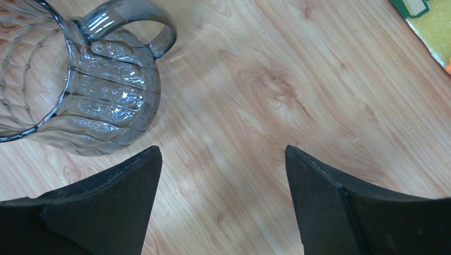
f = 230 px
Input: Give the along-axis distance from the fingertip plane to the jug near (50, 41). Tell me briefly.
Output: Approx. 110 mm.
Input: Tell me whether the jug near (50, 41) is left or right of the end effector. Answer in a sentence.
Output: That's left.
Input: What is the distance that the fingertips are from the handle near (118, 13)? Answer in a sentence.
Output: It's 107 mm.
